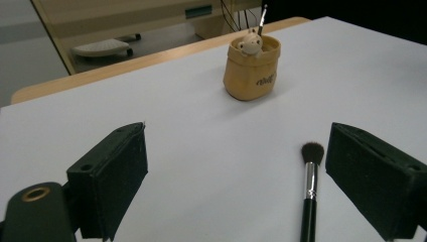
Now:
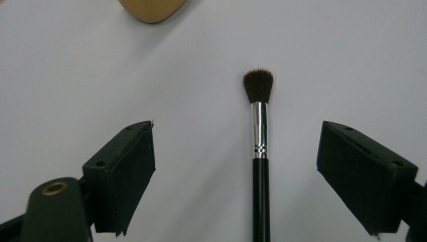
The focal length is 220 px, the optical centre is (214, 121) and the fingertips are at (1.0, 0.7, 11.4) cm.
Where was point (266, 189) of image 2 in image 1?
[314, 222]
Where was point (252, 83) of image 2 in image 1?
[309, 149]
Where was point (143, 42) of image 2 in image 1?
[231, 110]
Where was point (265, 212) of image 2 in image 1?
[310, 236]
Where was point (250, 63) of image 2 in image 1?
[307, 139]
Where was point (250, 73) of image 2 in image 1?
[308, 143]
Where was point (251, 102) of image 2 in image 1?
[306, 162]
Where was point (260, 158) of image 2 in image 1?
[311, 199]
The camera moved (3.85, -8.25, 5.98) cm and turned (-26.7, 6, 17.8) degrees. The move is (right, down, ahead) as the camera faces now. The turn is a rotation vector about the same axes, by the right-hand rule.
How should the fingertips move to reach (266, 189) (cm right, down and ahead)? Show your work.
Same point in image 1: (314, 222)
Lens distortion: small
Corrected for the turn = (314, 222) rotated by (26.7, -6, -17.8) degrees = (290, 85)
Parallax in y = 85 - 189 = -104 px
Pixels from centre = 85 - 121 = -36 px
Depth = (focal length * move down - pixels from centre * move ahead) / parallax = (220 * (-8.25) - (-36) * 5.98) / (-104) = (-1815 - (-215.28)) / (-104) = -1599.72 / (-104) = 15.4 cm
Right of the camera = (x - centre x) * depth / focal length = (266 - 214) * 15.4 / 220 = 3.6 cm
Down from the camera = (y - centre y) * depth / focal length = (189 - 121) * 15.4 / 220 = 4.8 cm
Offset = (right, down, depth) - fingertips = (3.6, 4.8, 15.4) - (1.0, 0.7, 11.4) = (2.6, 4.1, 4.0) cm
Between the fingers? no
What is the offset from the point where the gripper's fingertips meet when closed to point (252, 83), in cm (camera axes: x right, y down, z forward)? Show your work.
Same point in image 1: (309, 149)
Lens distortion: small
Corrected for the turn = (309, 149) rotated by (26.7, -6, -17.8) degrees = (277, 17)
Parallax in y = 17 - 83 = -66 px
Pixels from centre = 17 - 121 = -104 px
Depth = (focal length * move down - pixels from centre * move ahead) / parallax = (220 * (-8.25) - (-104) * 5.98) / (-66) = (-1815 - (-621.92)) / (-66) = -1193.08 / (-66) = 18.1 cm
Right of the camera = (x - centre x) * depth / focal length = (252 - 214) * 18.1 / 220 = 3.1 cm
Down from the camera = (y - centre y) * depth / focal length = (83 - 121) * 18.1 / 220 = -3.1 cm
Offset = (right, down, depth) - fingertips = (3.1, -3.1, 18.1) - (1.0, 0.7, 11.4) = (2.1, -3.8, 6.7) cm
Between the fingers? no
